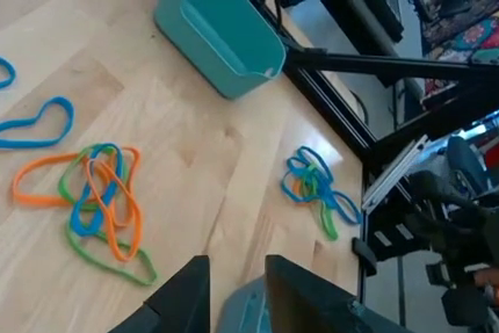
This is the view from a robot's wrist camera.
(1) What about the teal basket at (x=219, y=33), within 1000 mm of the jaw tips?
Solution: yes
